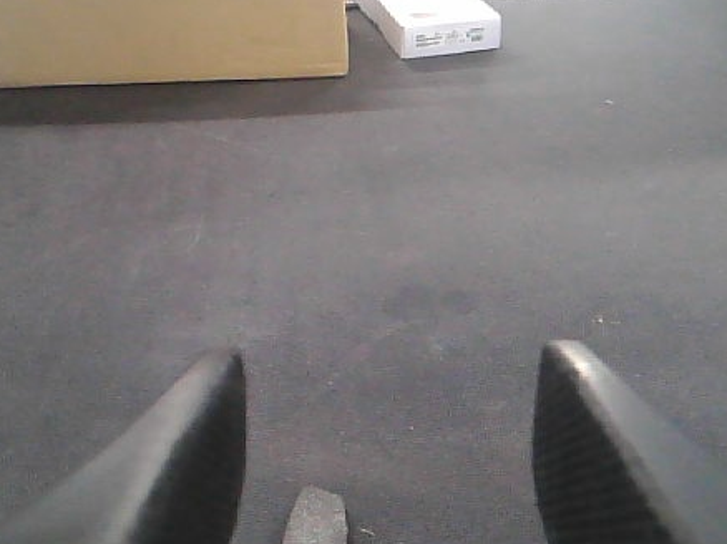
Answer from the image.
**How far does the camera sit from point [200, 229] (cm)? Roughly is fine. Tell me briefly.**
Around 71 centimetres.

**How far does the camera sit from point [455, 528] (cm)? Roughly is fine. Tell me briefly.**
Around 44 centimetres.

**How far does the camera sit from point [661, 234] (cm)? Roughly is fine. Tell me briefly.**
Around 67 centimetres.

